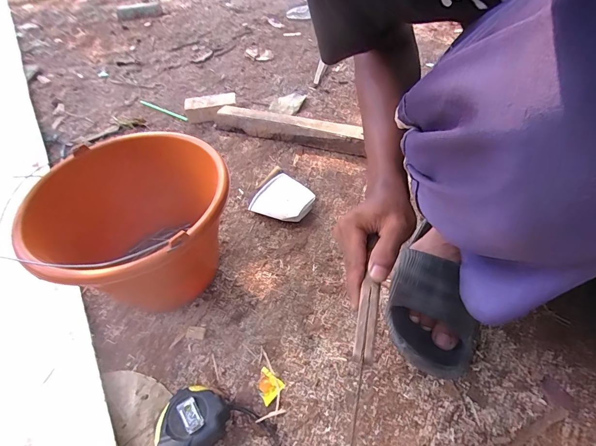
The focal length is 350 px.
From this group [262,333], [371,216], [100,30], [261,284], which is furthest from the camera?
[100,30]

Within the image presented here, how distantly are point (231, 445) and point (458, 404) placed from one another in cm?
26.0

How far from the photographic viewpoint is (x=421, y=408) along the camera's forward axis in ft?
1.304

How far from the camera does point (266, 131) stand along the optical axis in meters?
0.762

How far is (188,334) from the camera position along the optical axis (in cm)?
46.7

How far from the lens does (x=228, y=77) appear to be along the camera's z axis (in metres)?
0.992

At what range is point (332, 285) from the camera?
20.12 inches

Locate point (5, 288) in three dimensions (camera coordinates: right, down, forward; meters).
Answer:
(-0.480, 0.107, 0.571)

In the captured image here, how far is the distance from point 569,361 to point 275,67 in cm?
95.1

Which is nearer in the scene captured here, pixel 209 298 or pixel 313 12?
pixel 313 12

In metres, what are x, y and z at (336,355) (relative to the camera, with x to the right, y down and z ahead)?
(0.049, 0.169, 0.443)

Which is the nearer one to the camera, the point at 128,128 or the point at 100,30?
the point at 128,128

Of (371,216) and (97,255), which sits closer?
(371,216)

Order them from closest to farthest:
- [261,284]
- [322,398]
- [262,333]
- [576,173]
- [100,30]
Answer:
[576,173] → [322,398] → [262,333] → [261,284] → [100,30]

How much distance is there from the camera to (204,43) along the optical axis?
115.4cm

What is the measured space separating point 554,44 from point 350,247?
241mm

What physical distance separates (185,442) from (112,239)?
11.89 inches

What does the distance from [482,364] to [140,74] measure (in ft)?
3.661

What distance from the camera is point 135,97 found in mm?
930

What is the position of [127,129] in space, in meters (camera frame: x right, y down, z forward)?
(-0.395, -0.217, 0.805)

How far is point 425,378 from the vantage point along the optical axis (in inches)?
16.43

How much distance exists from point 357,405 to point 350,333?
0.290 feet

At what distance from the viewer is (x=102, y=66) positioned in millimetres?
1086
